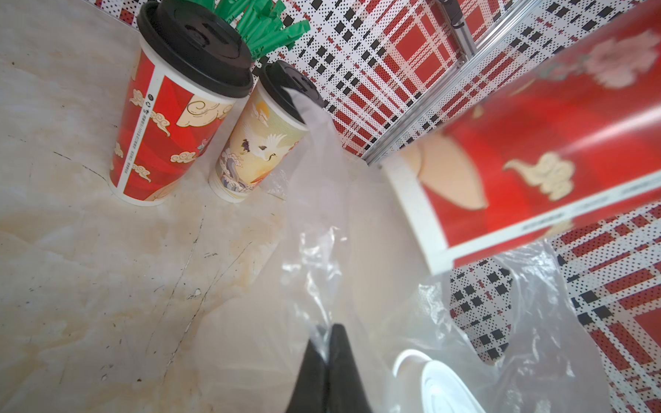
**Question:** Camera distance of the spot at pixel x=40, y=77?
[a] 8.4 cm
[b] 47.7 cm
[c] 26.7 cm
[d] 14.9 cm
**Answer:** [c]

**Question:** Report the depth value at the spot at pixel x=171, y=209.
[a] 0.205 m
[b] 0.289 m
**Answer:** [b]

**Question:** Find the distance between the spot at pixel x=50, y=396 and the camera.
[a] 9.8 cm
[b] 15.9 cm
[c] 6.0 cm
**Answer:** [b]

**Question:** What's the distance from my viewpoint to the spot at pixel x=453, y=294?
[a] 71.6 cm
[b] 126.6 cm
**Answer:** [a]

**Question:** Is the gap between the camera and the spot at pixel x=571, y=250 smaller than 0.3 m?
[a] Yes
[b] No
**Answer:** [b]

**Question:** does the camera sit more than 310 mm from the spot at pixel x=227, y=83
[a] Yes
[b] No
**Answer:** [b]

